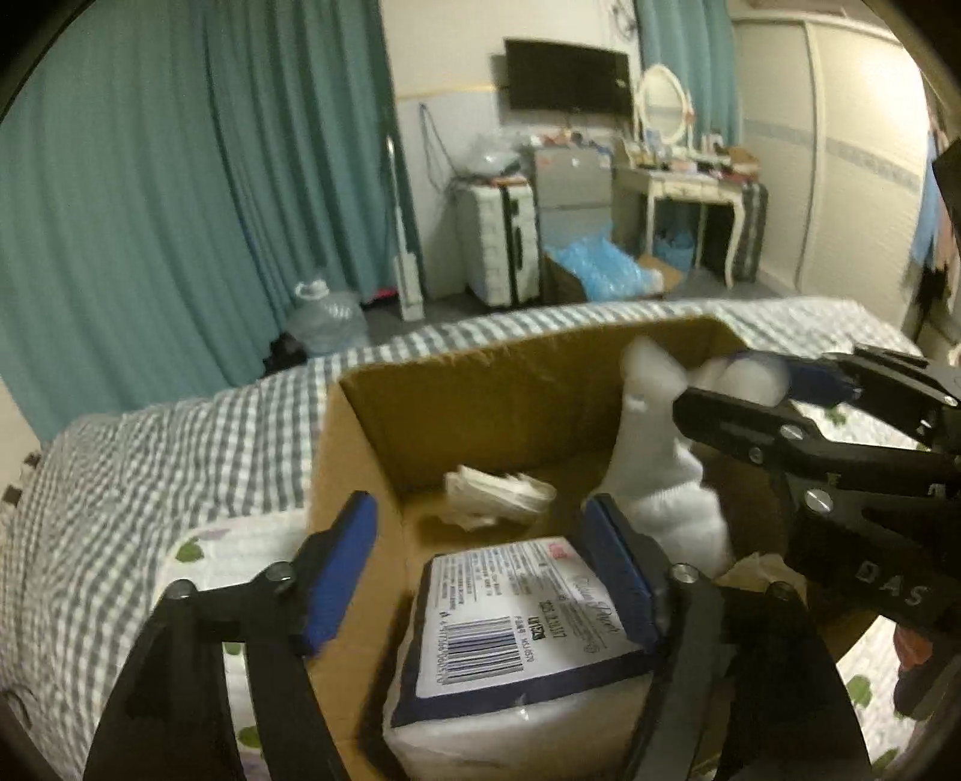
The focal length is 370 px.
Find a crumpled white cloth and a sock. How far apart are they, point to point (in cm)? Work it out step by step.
Crumpled white cloth: pixel (498, 492), depth ≈ 19.3 cm
Sock: pixel (667, 480), depth ≈ 16.6 cm
Gap in the image plane ≈ 8.5 cm
Depth gap = 19.3 - 16.6 = 2.7 cm
Total distance = sqrt(gap in the image plane^2 + depth gap^2) = sqrt(8.5^2 + 2.7^2) = 8.9 cm
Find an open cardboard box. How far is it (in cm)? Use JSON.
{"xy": [456, 384], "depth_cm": 18.3}
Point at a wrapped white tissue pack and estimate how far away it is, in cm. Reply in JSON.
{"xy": [516, 648], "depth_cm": 8.8}
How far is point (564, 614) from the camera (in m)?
0.101
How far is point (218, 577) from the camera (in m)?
0.194
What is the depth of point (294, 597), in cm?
6.7
